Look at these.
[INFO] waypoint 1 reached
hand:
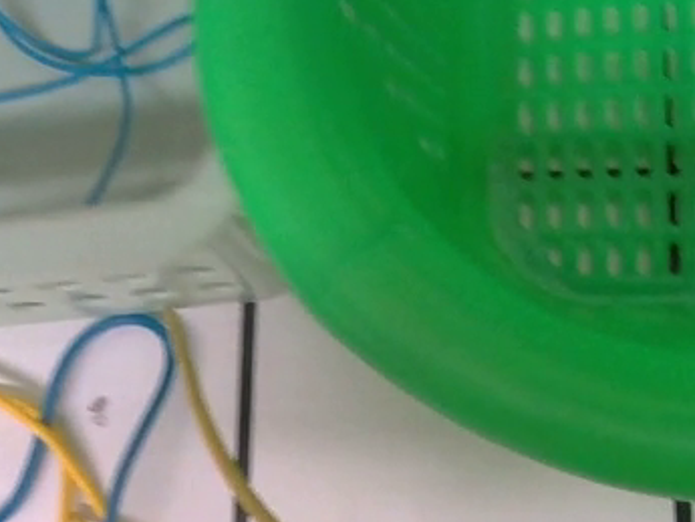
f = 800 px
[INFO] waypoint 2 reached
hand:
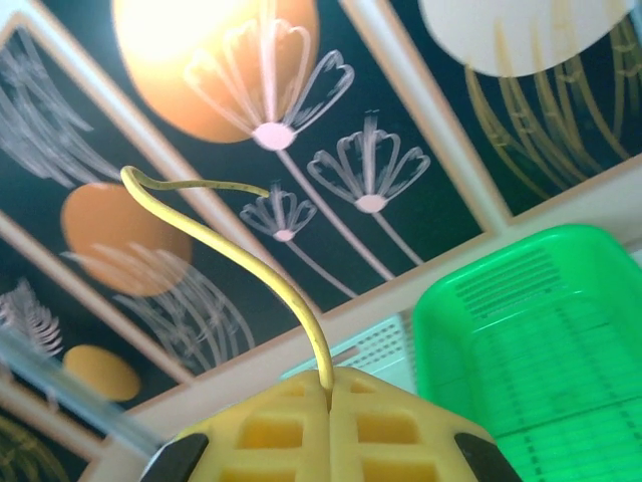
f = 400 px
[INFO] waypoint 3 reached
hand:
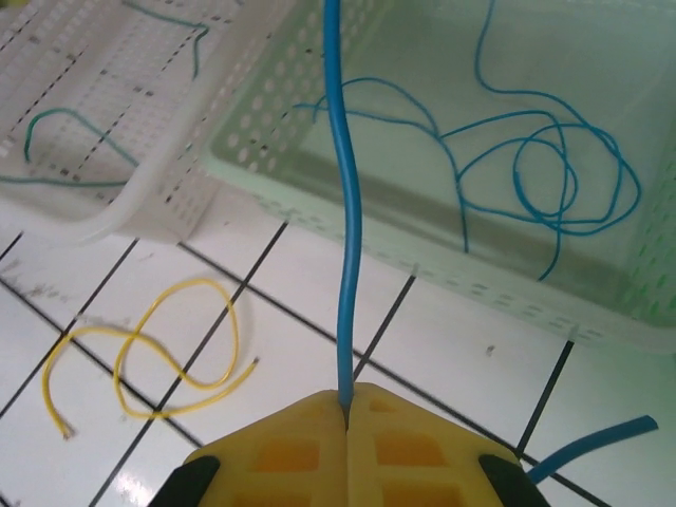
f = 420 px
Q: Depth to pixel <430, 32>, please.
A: 342 millimetres.
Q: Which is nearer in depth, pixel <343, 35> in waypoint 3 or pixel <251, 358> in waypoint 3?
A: Pixel <251, 358> in waypoint 3, it seems.
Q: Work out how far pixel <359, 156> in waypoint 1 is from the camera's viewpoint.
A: 102 millimetres or so.
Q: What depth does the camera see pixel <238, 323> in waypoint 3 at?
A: About 284 millimetres.
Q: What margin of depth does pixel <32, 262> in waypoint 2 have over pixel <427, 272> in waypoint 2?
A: Around 98 millimetres deeper.
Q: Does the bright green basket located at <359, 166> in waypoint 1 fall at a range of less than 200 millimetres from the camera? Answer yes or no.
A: Yes.
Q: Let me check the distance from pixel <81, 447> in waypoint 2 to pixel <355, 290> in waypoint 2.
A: My estimate is 733 millimetres.
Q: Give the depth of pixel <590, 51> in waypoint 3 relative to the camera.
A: Depth: 309 millimetres.
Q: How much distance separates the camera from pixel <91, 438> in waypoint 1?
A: About 192 millimetres.
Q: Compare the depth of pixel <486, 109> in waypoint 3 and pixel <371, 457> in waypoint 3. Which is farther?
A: Pixel <486, 109> in waypoint 3 is the more distant one.
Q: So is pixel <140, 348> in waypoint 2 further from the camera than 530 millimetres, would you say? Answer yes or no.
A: Yes.
